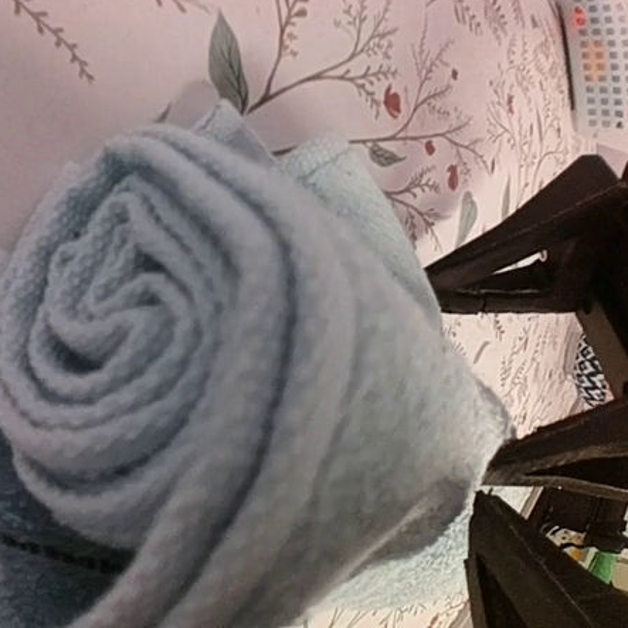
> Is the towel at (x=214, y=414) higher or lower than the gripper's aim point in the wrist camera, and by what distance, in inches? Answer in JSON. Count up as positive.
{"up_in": 1.6}
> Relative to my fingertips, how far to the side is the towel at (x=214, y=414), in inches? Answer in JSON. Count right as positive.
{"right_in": -0.4}
